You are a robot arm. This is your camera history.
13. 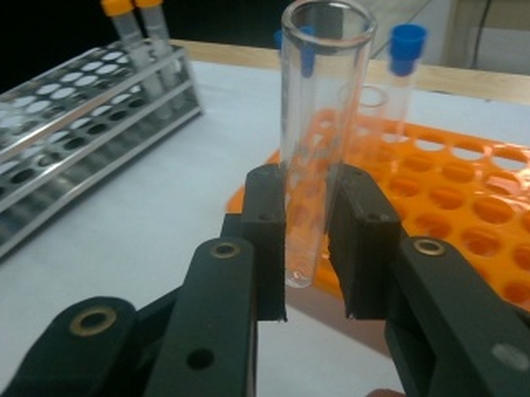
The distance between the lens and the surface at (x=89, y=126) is 31.7 cm.
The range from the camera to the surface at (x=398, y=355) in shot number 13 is 7.5 cm.
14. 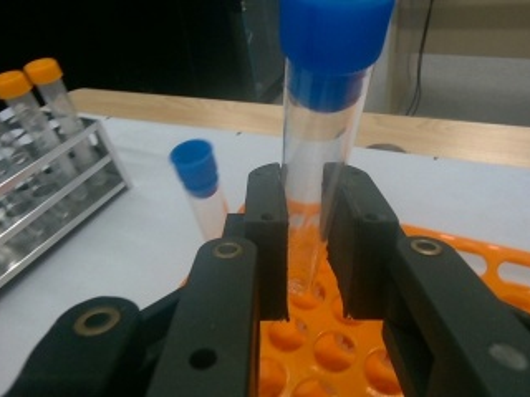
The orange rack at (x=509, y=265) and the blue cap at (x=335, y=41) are 17.8 cm apart.
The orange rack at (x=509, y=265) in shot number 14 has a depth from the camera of 17.6 cm.
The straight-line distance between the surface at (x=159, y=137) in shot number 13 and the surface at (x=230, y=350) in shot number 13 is 34.7 cm.
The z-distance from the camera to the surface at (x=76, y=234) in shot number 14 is 31.2 cm.
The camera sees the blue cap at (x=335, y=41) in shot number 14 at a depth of 5.0 cm.
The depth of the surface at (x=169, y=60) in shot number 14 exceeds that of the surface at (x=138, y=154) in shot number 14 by 90.0 cm.
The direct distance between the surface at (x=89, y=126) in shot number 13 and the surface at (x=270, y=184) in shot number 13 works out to 27.9 cm.
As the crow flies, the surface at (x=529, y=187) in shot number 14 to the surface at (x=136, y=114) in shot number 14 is 47.5 cm.
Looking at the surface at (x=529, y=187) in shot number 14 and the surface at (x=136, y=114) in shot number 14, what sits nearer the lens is the surface at (x=529, y=187) in shot number 14.
